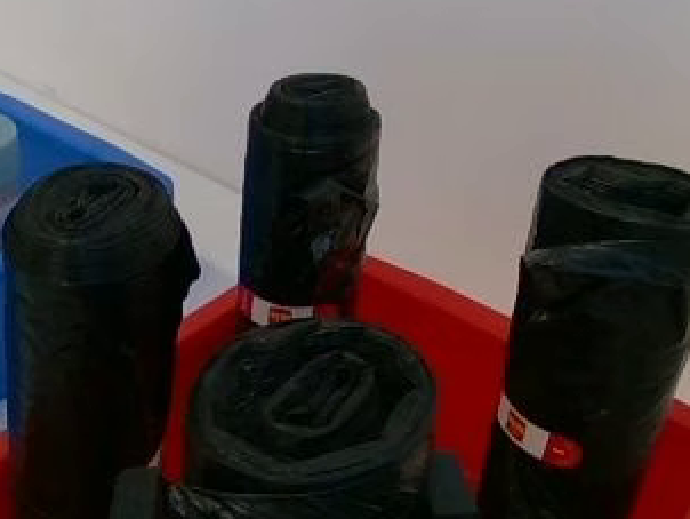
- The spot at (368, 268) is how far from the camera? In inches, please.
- It's 14.5 inches away.
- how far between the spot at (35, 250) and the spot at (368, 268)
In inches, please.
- About 8.0 inches apart.
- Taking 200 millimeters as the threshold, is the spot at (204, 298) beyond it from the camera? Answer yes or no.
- Yes
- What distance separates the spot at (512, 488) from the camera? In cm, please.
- Roughly 26.8 centimeters.
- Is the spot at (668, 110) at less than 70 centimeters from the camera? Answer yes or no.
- Yes
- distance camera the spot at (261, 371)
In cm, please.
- 14.6 centimeters, roughly.
